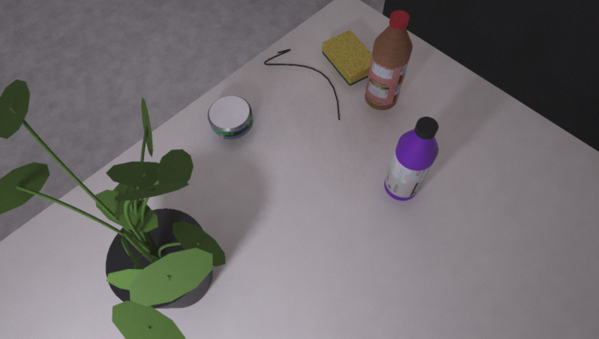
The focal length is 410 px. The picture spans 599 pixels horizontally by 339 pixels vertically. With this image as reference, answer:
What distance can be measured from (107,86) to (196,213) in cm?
151.4

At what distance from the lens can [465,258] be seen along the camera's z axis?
669mm

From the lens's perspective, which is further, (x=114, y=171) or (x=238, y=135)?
(x=238, y=135)

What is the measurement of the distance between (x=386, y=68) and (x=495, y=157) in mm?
266

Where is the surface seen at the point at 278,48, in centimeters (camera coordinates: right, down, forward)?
(-4.6, -26.7, 89.8)

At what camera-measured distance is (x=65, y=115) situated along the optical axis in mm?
1880

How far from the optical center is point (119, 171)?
0.451 meters

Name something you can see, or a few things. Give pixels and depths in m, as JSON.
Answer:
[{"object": "can", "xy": [230, 117], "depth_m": 0.772}, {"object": "sponge", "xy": [348, 56], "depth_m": 0.840}, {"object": "bottle", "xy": [412, 159], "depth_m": 0.600}]

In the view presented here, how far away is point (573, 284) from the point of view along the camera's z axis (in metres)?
0.645

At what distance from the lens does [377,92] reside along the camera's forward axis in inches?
30.28

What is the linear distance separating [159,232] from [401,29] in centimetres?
48.3

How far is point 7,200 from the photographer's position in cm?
43.1

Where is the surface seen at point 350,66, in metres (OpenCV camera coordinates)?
(0.104, -0.210, 0.828)

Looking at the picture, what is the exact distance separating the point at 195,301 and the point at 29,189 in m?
0.293

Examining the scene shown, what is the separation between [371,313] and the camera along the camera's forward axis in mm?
634

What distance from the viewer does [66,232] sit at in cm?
71.1

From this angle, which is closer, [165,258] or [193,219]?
[165,258]

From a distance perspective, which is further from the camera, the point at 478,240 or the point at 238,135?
the point at 238,135
